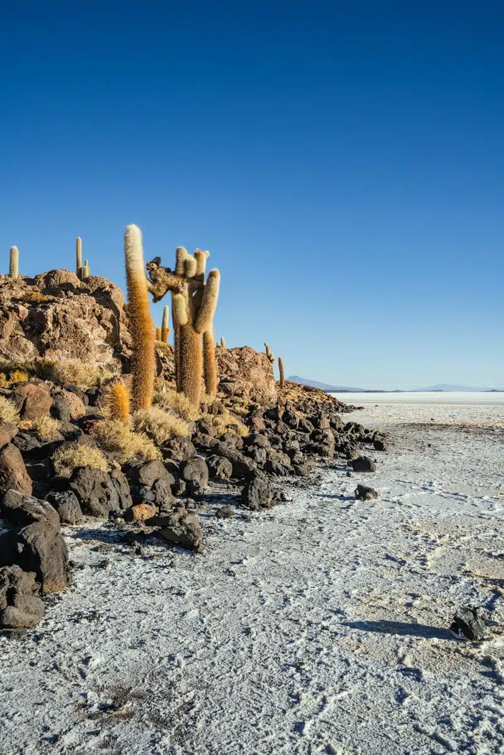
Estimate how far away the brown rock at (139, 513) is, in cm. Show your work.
Edge pixels: (124, 513), (157, 513)
Actual size ≈ 39.5 cm
Apparent size = 157 - 124 = 33 px
Focal length ≈ 550 px
Distance from the camera = focal length × actual size / apparent size = 550 × 39.5 / 33 = 658.3 cm
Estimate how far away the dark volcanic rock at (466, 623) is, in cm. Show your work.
Edge pixels: (450, 625), (486, 625)
Actual size ≈ 26.1 cm
Apparent size = 486 - 450 = 36 px
Distance from the camera = focal length × actual size / apparent size = 550 × 26.1 / 36 = 398.8 cm
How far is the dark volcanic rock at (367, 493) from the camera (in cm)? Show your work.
Edge pixels: (354, 491), (378, 496)
Actual size ≈ 35.7 cm
Apparent size = √((378 - 354)² + (496 - 491)²) = 25 px
Distance from the camera = focal length × actual size / apparent size = 550 × 35.7 / 25 = 785.4 cm
